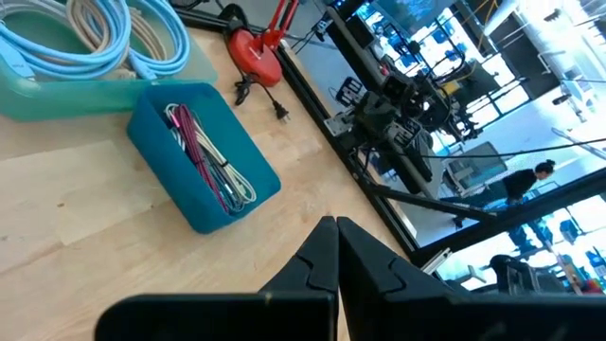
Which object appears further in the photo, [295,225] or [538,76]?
[538,76]

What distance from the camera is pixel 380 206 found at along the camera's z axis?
0.82 metres

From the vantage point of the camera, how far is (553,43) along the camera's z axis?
3.69 meters

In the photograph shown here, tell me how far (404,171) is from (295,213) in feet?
2.24

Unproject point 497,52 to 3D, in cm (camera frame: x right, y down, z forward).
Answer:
(249.8, -157.2, 394.7)

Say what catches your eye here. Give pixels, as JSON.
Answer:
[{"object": "bin", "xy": [201, 165]}]

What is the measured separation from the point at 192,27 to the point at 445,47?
13.127 ft

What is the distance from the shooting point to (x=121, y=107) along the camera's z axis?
0.37 m

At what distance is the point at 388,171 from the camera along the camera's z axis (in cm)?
106.1

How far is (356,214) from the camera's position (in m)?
0.72

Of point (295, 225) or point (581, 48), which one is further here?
point (581, 48)

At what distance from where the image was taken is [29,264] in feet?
0.80

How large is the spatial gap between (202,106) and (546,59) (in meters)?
4.76

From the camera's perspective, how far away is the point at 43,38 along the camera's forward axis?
1.138 ft

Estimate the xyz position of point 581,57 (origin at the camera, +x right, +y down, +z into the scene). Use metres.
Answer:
(3.274, -1.376, 3.596)

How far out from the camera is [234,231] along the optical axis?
0.42 metres

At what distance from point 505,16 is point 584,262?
10.186 feet
